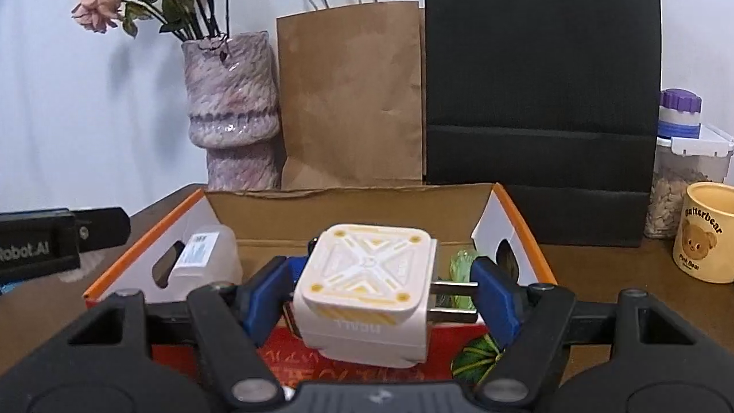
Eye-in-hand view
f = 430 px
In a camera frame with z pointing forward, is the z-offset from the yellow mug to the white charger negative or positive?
Negative.

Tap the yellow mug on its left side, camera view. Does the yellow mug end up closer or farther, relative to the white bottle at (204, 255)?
Farther.

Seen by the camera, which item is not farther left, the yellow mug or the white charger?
The yellow mug.

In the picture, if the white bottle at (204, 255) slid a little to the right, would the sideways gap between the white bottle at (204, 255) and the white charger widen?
No.

